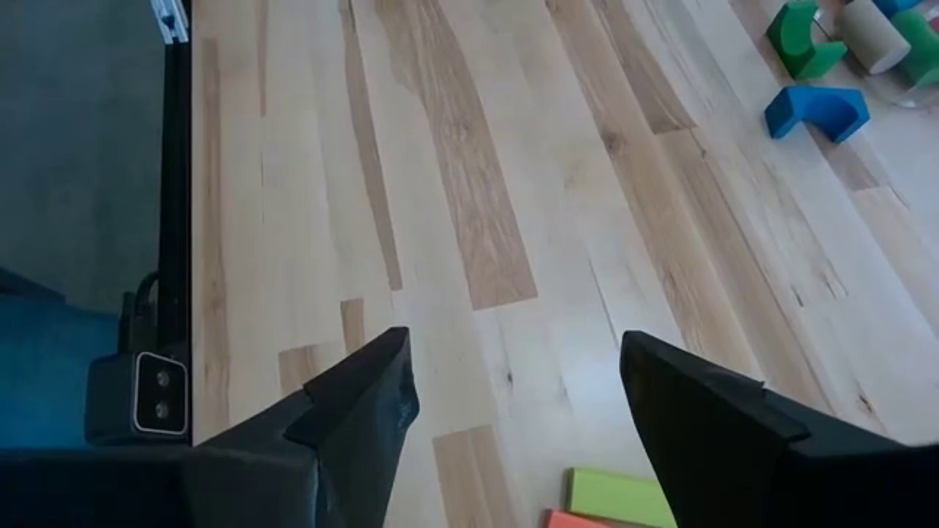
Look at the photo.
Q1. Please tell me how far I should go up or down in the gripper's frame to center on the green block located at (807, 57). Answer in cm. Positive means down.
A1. -8.1

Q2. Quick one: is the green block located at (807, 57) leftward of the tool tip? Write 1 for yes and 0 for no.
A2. 0

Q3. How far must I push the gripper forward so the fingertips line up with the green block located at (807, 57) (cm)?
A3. 34.6

